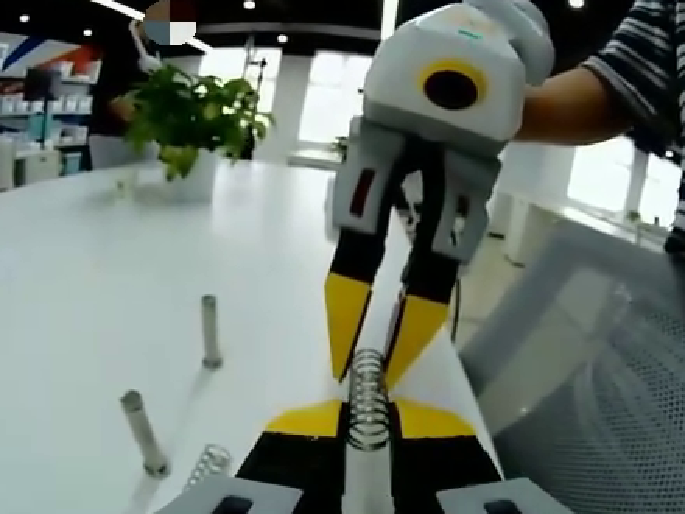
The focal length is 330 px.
The spring at <368, 388> appears at a camera distance of 13 cm.
Of the surface at <263, 38> and the surface at <365, 306>, the camera is closer to the surface at <365, 306>.
The vector from the spring at <368, 388> to the surface at <324, 382> has a length of 12 cm.
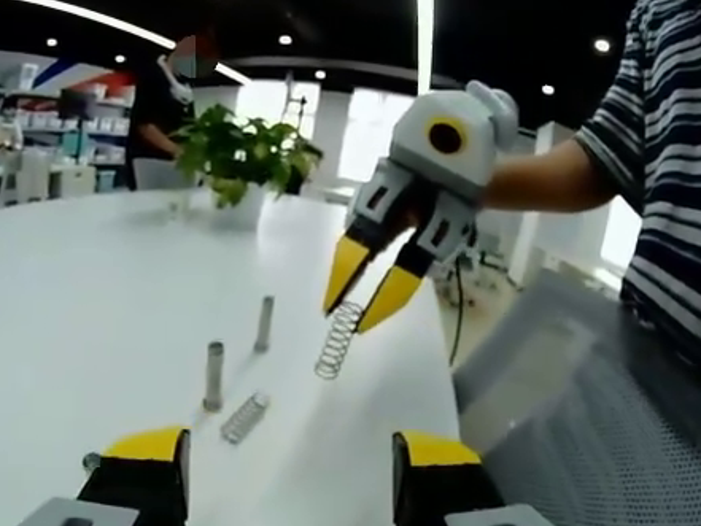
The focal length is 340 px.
The potted plant at <243, 158> appears at a camera distance of 79 cm.
Of the surface at <285, 11> and the surface at <100, 88>, the camera is closer to the surface at <285, 11>.
The vector from the surface at <123, 399> to the potted plant at <243, 158> has a length of 70 cm.
